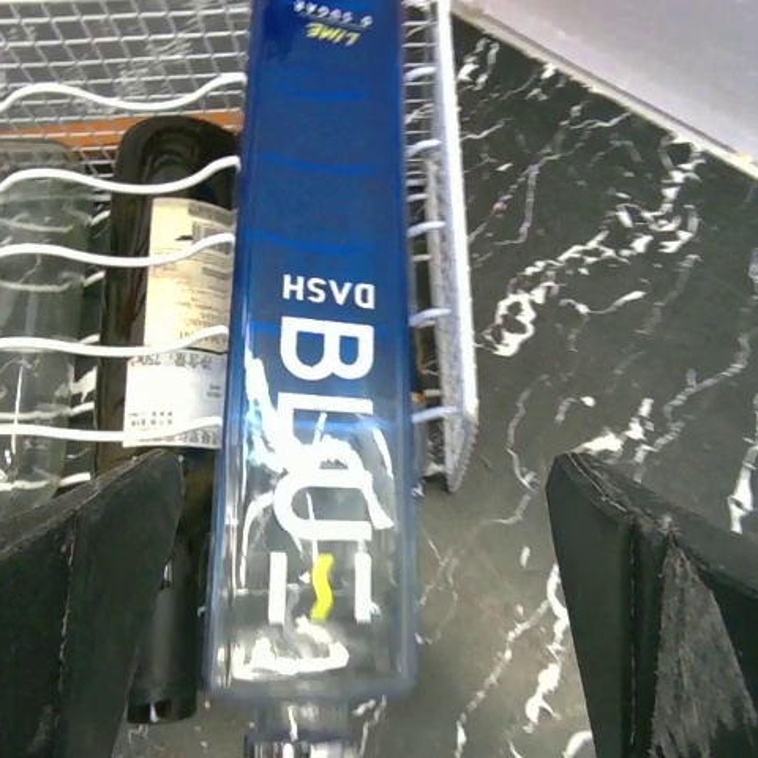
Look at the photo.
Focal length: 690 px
**Hand placement for shoving the dark bottle near <161, 390> toward the gripper: right or left side of it, from the camera's view?**
left

**To tow the dark bottle near <161, 390> toward the nearer side edge of the picture, do you pull it right?**
no

